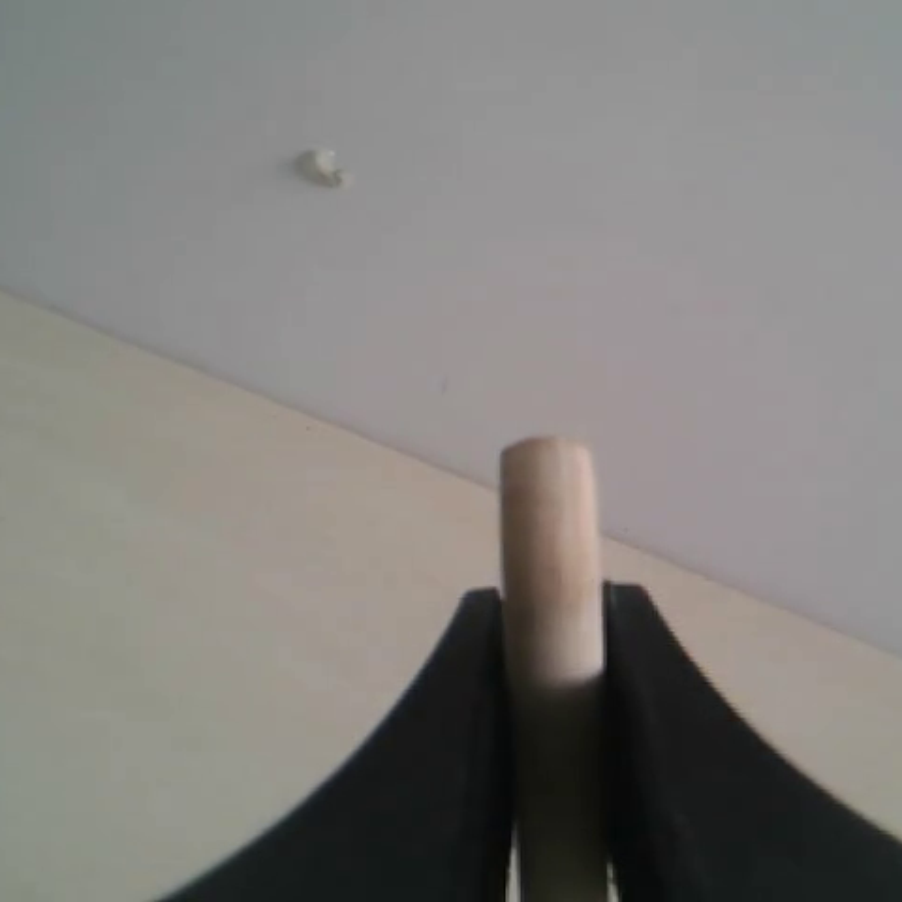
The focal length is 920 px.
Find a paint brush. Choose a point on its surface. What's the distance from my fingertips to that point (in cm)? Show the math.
Where the fingertips would meet: at (556, 655), depth ≈ 12.0 cm
Paint brush: at (549, 534), depth ≈ 9.4 cm
Ahead = object depth - fingertip depth = 9.4 - 12.0 = -2.6 cm
Right of the fingertips ≈ -0.1 cm
Down from the fingertips ≈ -1.9 cm
Total distance = √(ahead² + right² + down²) = √((-2.6)² + (-0.1)² + (-1.9)²) = 3.2 cm
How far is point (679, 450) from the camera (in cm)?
44.3
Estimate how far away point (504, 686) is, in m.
0.10
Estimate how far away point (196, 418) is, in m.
0.44
